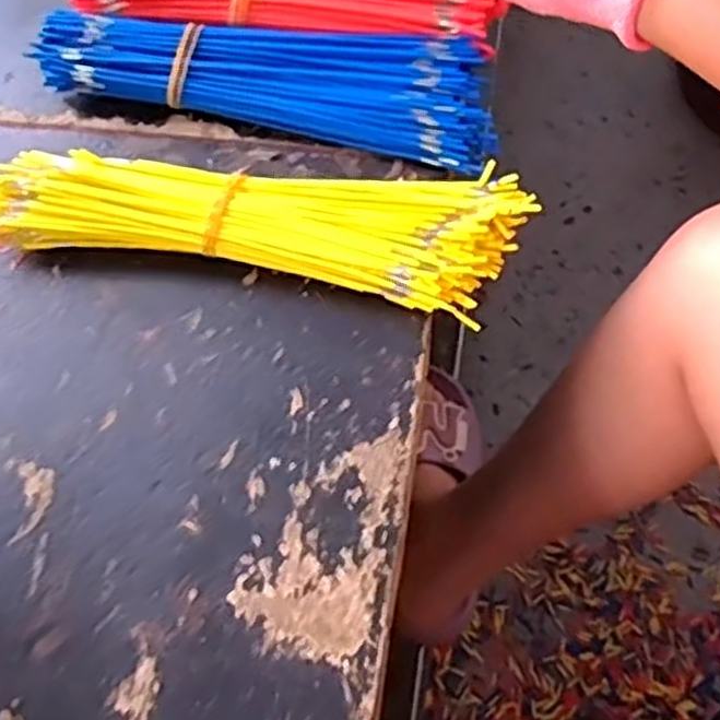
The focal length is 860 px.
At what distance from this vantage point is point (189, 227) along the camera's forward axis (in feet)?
1.357

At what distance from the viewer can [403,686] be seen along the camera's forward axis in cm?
71.4

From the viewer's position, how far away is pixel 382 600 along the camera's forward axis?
35.8 centimetres

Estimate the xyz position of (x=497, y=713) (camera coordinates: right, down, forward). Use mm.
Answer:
(138, 346, 856)

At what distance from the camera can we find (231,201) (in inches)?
16.50

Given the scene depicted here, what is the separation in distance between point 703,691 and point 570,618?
0.466 ft

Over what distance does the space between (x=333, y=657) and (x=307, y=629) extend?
16mm

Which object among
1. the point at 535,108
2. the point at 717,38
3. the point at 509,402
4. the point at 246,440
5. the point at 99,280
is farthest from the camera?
the point at 535,108

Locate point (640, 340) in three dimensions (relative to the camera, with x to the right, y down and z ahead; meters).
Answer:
(0.154, -0.011, 0.456)

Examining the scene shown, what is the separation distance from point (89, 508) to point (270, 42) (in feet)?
0.842

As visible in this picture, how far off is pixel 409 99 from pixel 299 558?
238 mm

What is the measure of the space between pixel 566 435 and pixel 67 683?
0.302 meters

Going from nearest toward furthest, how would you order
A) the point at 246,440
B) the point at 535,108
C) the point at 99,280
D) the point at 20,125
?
1. the point at 246,440
2. the point at 99,280
3. the point at 20,125
4. the point at 535,108

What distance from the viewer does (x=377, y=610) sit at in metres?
0.356

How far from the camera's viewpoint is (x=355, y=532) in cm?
37.1

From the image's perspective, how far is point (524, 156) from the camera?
1132mm

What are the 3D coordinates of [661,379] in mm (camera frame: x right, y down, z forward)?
(165, 10, 454)

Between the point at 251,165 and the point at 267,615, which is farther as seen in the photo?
the point at 251,165

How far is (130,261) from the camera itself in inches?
17.44

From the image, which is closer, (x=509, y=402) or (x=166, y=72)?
(x=166, y=72)

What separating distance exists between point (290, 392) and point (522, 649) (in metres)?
0.586

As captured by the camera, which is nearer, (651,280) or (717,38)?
(717,38)

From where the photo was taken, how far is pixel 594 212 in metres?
1.057
